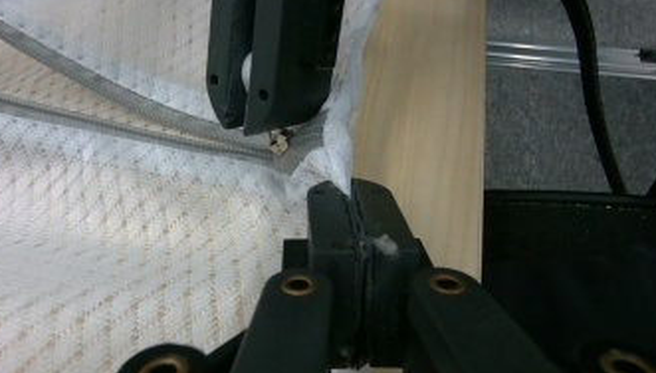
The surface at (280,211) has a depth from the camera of 0.114 meters.
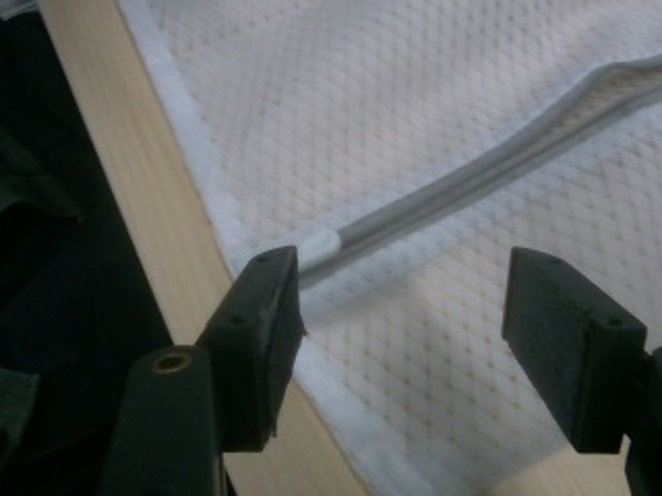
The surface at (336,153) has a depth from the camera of 0.165 meters.
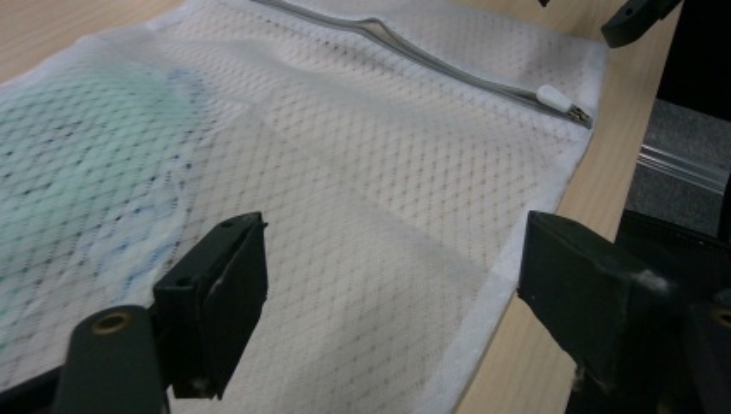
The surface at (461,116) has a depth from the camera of 0.211 meters.
